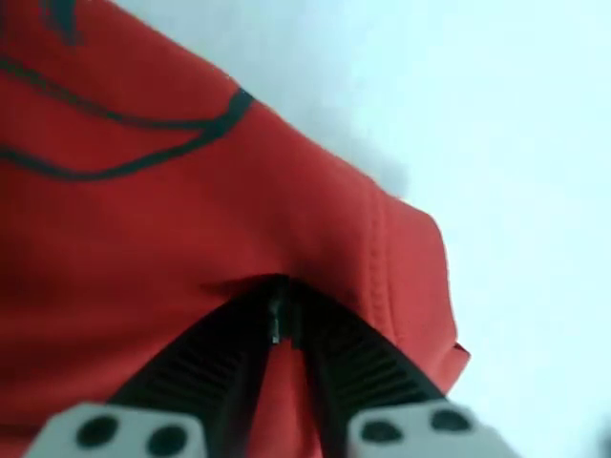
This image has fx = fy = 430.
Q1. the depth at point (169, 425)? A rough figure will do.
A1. It's about 7 cm away.

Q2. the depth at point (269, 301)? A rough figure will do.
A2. It's about 12 cm away.

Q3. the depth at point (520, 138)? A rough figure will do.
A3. It's about 12 cm away.

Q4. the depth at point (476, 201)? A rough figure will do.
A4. It's about 13 cm away.

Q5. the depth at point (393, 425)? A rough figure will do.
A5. It's about 7 cm away.

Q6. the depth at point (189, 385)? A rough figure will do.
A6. It's about 9 cm away.

